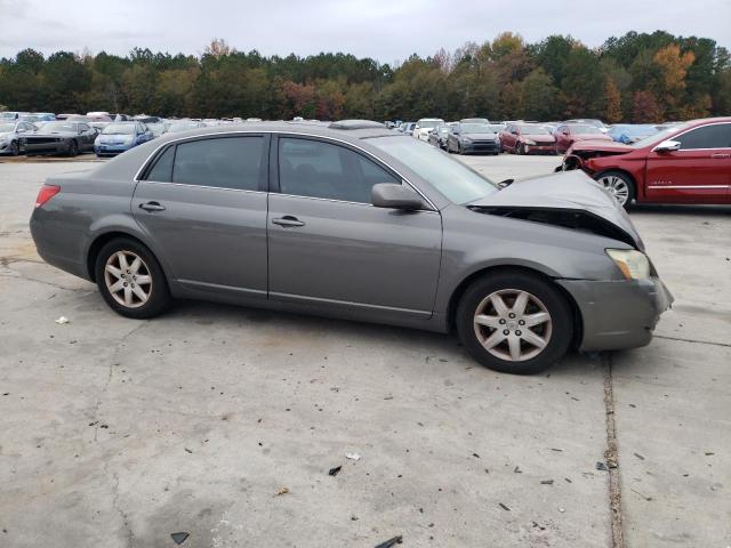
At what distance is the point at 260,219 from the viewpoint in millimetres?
4645

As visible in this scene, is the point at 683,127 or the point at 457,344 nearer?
the point at 457,344

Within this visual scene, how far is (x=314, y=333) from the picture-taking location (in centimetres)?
491

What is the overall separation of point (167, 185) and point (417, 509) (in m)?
3.30

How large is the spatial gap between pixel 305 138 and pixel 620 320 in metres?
2.47

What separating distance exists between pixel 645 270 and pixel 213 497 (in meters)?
2.92

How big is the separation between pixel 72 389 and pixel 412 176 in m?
2.56

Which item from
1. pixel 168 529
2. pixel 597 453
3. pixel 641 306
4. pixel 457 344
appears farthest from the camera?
pixel 457 344

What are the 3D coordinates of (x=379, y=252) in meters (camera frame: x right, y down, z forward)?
(0.10, -0.14, 4.34)

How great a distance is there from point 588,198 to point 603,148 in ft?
21.3

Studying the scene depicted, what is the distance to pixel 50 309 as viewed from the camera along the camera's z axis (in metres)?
5.55

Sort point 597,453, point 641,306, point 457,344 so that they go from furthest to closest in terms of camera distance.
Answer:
1. point 457,344
2. point 641,306
3. point 597,453

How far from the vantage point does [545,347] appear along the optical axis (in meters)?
4.08

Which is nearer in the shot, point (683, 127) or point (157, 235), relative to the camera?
point (157, 235)

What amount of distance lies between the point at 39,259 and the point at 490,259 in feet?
18.2

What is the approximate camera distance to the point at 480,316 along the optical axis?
4.19 metres

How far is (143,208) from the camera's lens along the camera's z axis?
5000 mm

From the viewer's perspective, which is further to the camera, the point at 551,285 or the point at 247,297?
the point at 247,297

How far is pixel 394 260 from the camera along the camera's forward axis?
14.1 ft

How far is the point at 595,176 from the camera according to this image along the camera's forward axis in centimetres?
1043

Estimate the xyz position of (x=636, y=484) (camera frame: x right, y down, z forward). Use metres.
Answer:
(1.25, 0.97, 2.99)

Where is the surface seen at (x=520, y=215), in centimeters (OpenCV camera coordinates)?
(103, -39, 435)

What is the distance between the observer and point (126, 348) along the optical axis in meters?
4.65
